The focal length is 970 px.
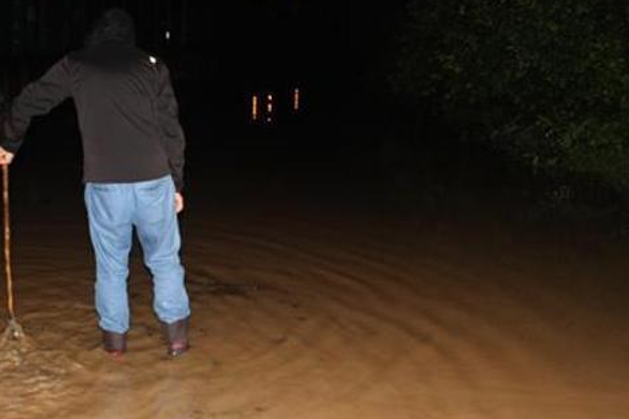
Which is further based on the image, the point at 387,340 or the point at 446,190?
the point at 446,190

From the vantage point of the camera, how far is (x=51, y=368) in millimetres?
4852

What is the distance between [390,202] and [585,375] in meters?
4.82

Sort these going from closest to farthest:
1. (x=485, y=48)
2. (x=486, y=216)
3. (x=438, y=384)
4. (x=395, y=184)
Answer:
(x=438, y=384), (x=486, y=216), (x=395, y=184), (x=485, y=48)

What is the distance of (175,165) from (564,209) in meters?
5.49

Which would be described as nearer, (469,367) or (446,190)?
(469,367)

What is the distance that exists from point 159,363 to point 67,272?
1.93 meters

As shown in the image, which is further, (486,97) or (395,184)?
(486,97)

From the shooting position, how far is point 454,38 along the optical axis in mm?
15653

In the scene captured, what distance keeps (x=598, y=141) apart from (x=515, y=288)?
463 cm

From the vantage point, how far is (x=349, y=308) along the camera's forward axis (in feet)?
20.2

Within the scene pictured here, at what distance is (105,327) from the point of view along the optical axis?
16.5 feet

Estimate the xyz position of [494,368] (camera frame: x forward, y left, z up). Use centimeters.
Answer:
(522, -94, -84)

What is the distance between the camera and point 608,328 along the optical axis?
595 centimetres

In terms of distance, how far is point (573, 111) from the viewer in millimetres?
11940

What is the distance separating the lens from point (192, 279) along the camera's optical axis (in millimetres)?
6685

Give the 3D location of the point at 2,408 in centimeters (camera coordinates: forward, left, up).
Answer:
(434, 142, -91)

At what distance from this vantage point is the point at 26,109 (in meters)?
4.76

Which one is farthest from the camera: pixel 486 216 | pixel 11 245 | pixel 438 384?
pixel 486 216

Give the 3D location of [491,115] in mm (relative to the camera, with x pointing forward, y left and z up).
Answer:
(15168, -2715, 1440)

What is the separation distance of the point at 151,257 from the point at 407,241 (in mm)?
3471

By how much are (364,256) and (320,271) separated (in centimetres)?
59

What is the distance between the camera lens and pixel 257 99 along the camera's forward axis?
22829mm
